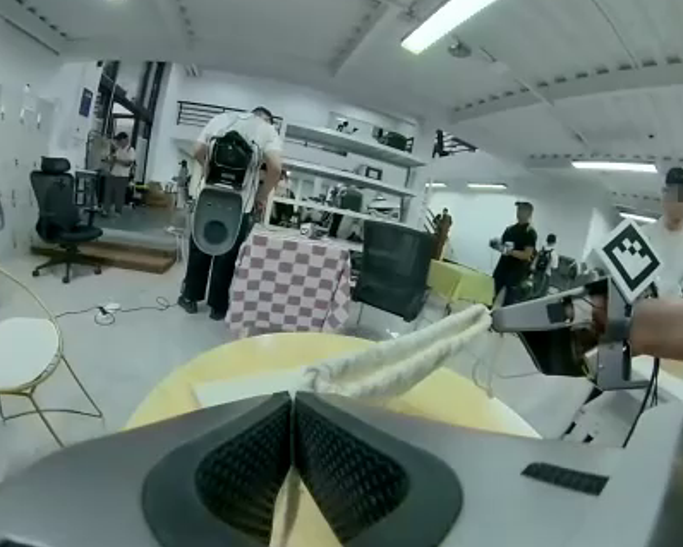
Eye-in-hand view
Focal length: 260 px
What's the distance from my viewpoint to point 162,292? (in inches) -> 78.3
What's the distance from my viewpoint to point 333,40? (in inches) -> 93.4
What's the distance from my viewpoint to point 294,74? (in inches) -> 113.4
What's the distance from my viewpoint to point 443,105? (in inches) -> 140.9
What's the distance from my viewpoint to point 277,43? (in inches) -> 97.8
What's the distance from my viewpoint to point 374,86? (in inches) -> 129.5
